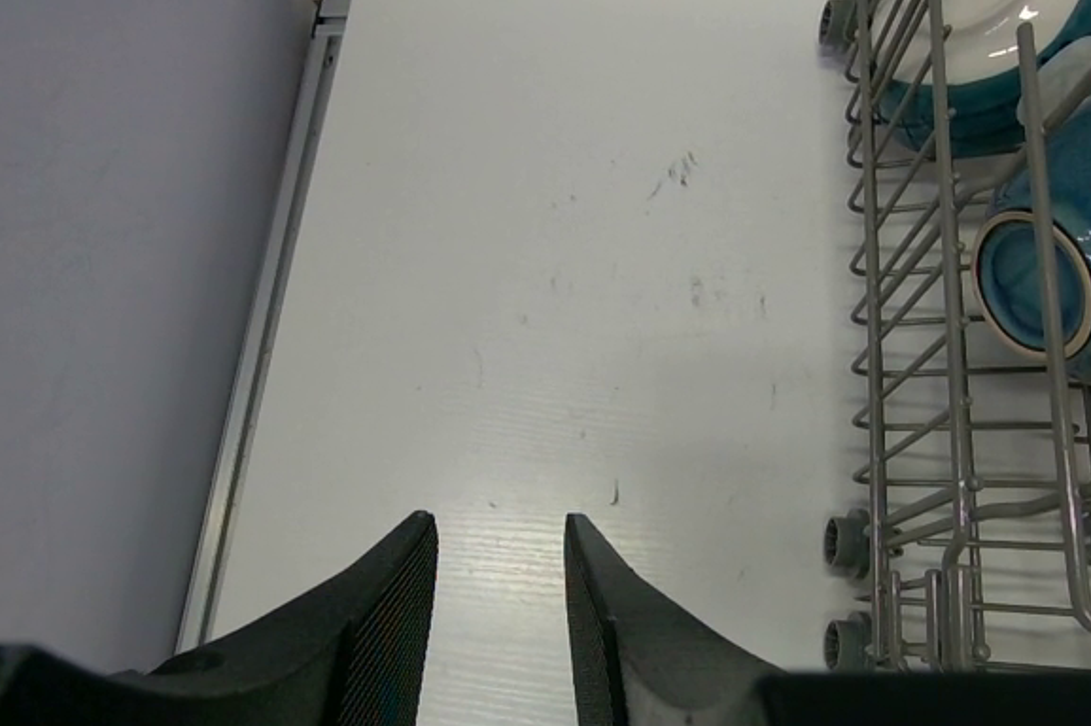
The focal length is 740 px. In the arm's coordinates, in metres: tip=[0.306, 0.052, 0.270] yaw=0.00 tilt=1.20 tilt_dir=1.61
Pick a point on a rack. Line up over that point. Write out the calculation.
Rack: pixel (1023, 556)
Spot straight below the gripper: (563, 627)
Offset right in the picture ≈ 0.236 m
Offset up in the picture ≈ 0.035 m
Picture right, in the arm's axes = (cos(yaw), sin(yaw)) = (cos(0.00), sin(0.00)) = (1.000, 0.000)
Picture up, in the arm's axes = (-sin(yaw), cos(yaw)) = (0.000, 1.000)
Move = offset right × picture right + offset up × picture up = 0.236 × (1.000, 0.000) + 0.035 × (0.000, 1.000) = (0.236, 0.035) m
Goal = tip + move = (0.306, 0.052) + (0.236, 0.035) = (0.542, 0.087) m
Distance to move = √(0.236² + 0.035²) = 0.239 m
Lined up to begin with (within 0.02 m)? 0.239 ≥ 0.02, so no
